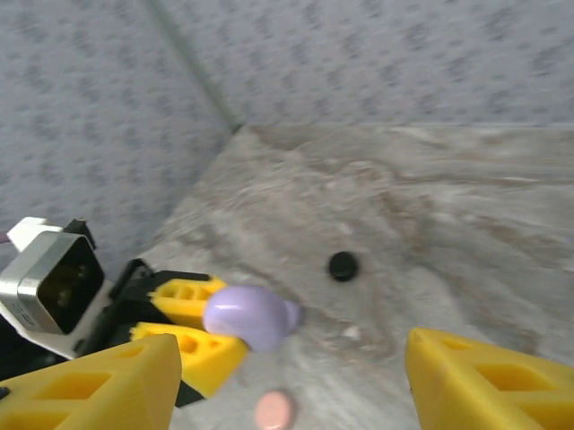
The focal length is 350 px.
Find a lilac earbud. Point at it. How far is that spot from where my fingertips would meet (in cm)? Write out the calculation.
Where the fingertips would meet: pixel (292, 347), depth: about 9.4 cm
Lilac earbud: pixel (249, 313), depth: about 18.6 cm
Ahead = object depth - fingertip depth = 18.6 - 9.4 = 9.2 cm
Right of the fingertips: about -2.2 cm
Down from the fingertips: about 1.7 cm
Distance = sqrt(ahead^2 + right^2 + down^2) = sqrt(9.2^2 + (-2.2)^2 + 1.7^2) = 9.6 cm
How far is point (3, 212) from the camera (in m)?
0.625
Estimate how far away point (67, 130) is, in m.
0.685
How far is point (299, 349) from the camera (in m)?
0.482
